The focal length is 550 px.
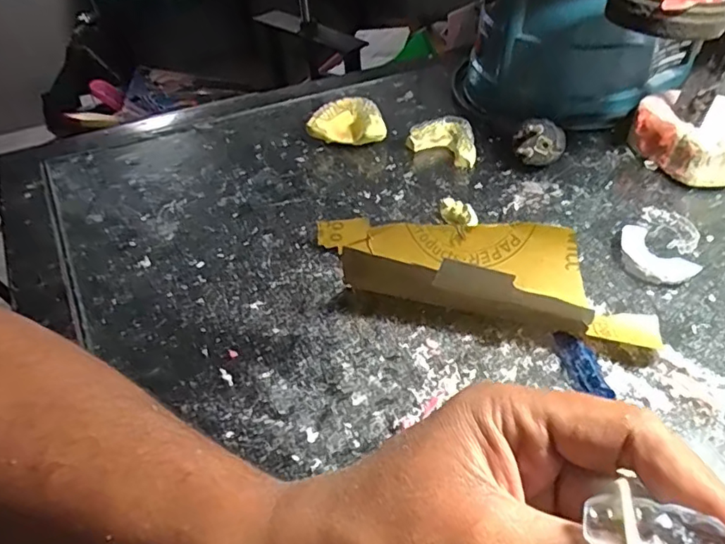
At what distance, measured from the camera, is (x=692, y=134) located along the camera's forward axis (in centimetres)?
40.0

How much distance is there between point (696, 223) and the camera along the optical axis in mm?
375

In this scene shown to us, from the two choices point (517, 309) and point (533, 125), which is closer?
point (517, 309)

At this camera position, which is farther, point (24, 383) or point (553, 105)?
point (553, 105)

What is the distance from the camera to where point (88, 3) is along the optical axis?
102.4 centimetres

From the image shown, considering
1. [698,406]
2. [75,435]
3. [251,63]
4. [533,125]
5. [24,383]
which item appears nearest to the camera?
[75,435]

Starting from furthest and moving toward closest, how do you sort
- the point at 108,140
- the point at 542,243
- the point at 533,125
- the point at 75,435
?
1. the point at 108,140
2. the point at 533,125
3. the point at 542,243
4. the point at 75,435

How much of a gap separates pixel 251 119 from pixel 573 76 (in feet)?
0.948

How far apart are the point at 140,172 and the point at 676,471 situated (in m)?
0.434

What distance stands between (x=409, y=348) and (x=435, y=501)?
0.161 m

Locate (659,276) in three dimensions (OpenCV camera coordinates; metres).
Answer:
(0.187, 0.003, 0.332)

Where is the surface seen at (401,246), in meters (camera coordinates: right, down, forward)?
(0.027, -0.017, 0.363)

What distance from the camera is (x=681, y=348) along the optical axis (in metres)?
0.298

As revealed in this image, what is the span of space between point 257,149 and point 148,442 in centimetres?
31.3

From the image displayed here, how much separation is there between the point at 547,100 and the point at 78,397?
16.11 inches

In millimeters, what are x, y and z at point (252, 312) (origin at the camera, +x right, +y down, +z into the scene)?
(-65, 24, 337)

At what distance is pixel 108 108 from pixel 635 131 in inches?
31.28

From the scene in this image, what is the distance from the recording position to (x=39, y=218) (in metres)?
0.426

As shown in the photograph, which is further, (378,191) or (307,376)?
(378,191)

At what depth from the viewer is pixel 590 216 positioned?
0.390m

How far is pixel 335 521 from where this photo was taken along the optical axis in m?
0.162

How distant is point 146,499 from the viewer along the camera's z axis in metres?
0.186

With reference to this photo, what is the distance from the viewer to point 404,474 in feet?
0.529
